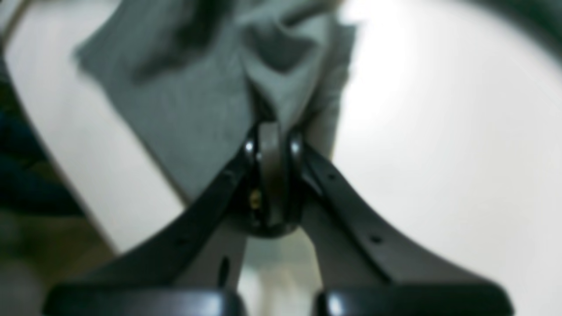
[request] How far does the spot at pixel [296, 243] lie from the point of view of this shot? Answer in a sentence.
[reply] I'd estimate 0.136 metres.
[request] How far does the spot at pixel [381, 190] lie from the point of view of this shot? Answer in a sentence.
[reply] I'd estimate 0.128 metres.
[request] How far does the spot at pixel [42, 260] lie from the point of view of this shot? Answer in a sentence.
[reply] I'd estimate 1.098 metres.
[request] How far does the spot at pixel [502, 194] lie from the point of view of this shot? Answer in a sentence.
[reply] I'd estimate 0.115 metres.
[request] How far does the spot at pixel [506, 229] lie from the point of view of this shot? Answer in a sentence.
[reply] I'd estimate 0.112 metres.
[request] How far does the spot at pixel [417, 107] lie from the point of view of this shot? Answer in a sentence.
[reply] I'd estimate 0.129 metres.
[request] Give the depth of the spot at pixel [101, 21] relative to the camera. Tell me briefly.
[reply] About 0.213 metres from the camera.
